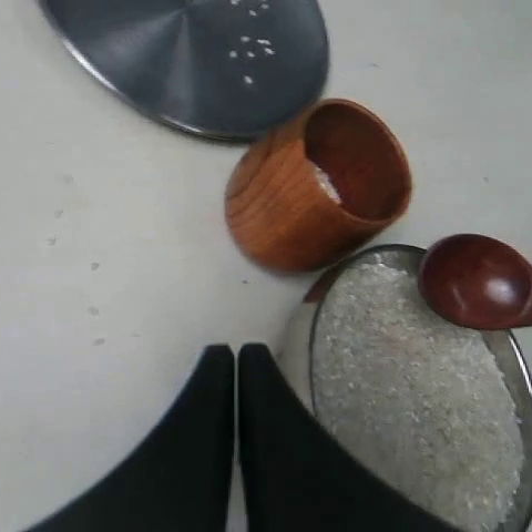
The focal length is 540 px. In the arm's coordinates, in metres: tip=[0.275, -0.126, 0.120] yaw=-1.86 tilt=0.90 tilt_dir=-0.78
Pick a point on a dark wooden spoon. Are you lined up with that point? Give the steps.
Dark wooden spoon: pixel (477, 282)
Where the gripper would land if it went straight down: (68, 427)
Gap right in the image: about 0.151 m
Gap up in the image: about 0.064 m
Image right, in the arm's axes = (cos(yaw), sin(yaw)) = (cos(-1.86), sin(-1.86)) = (-0.285, -0.958)
Image up, in the arm's axes = (-sin(yaw), cos(yaw)) = (0.958, -0.285)
Move = gap right * image right + gap up * image up = 0.151 * (-0.285, -0.958) + 0.064 * (0.958, -0.285) = (0.018, -0.163) m
Target = tip + move = (0.275, -0.126) + (0.018, -0.163) = (0.293, -0.289) m
Length of the move = sqrt(0.018^2 + (-0.163)^2) = 0.164 m
Lined up (within 0.02 m)? 0.164 >= 0.02, so no
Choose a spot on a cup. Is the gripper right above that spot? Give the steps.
Cup: pixel (331, 207)
Where the gripper would land if it went straight down: (68, 427)
Gap right in the image: about 0.078 m
Gap up in the image: about 0.086 m
Image right, in the arm's axes = (cos(yaw), sin(yaw)) = (cos(-1.86), sin(-1.86)) = (-0.285, -0.958)
Image up, in the arm's axes = (-sin(yaw), cos(yaw)) = (0.958, -0.285)
Move = gap right * image right + gap up * image up = 0.078 * (-0.285, -0.958) + 0.086 * (0.958, -0.285) = (0.060, -0.099) m
Target = tip + move = (0.275, -0.126) + (0.060, -0.099) = (0.335, -0.225) m
Length of the move = sqrt(0.060^2 + (-0.099)^2) = 0.116 m
Lined up (within 0.02 m)? 0.116 >= 0.02, so no
